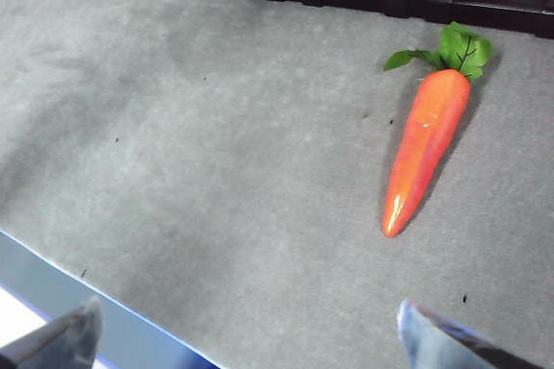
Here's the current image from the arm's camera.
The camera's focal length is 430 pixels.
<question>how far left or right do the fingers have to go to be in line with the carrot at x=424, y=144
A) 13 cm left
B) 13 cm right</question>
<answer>B)</answer>
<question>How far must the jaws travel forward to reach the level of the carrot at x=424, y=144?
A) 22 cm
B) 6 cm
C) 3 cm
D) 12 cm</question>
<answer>A)</answer>
